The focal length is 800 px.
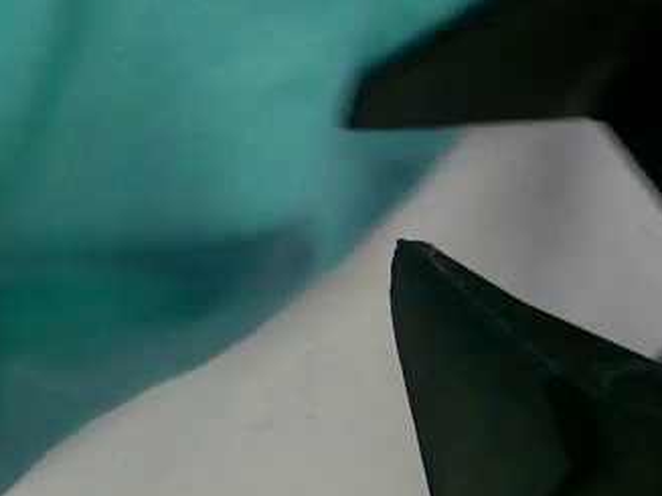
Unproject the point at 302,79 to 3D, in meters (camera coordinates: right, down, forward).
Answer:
(-0.007, -0.039, 0.182)

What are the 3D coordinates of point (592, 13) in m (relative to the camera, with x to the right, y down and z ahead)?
(0.057, -0.052, 0.183)

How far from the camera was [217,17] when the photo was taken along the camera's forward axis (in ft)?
0.537

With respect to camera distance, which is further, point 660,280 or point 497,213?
point 660,280

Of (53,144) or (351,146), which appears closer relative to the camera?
(53,144)

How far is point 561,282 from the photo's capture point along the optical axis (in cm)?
40.6

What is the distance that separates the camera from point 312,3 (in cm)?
17.5

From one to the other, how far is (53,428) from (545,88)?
0.465 ft

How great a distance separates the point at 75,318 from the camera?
0.171 metres

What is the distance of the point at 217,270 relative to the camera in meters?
0.200

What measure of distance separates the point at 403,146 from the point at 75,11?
11.8 centimetres

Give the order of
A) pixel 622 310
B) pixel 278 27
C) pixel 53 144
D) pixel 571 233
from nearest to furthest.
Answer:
pixel 53 144, pixel 278 27, pixel 571 233, pixel 622 310

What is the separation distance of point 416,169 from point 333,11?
3.34 inches

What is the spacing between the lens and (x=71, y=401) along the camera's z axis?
0.181 m

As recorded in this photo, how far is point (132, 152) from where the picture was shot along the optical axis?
0.165 metres

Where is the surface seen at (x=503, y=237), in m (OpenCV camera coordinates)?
(0.068, -0.005, 0.337)

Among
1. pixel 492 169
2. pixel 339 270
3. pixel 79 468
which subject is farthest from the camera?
pixel 492 169

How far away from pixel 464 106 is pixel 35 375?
116 millimetres

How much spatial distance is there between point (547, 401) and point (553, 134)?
0.266 metres

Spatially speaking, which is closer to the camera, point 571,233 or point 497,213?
point 497,213

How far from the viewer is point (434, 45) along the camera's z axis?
0.178 m

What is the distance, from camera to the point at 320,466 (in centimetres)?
29.5

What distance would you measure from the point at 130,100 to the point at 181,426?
10.3 centimetres
